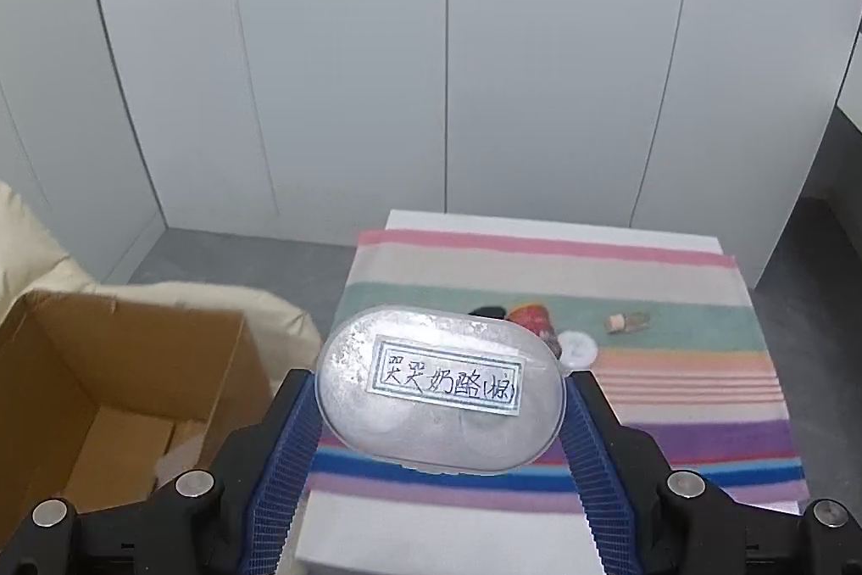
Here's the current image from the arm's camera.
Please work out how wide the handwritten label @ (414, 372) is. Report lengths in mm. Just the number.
13
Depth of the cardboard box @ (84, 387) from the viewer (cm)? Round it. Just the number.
55
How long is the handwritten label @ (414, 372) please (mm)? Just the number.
36
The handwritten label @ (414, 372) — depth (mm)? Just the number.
123
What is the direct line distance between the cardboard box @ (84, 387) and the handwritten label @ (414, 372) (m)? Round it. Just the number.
0.64
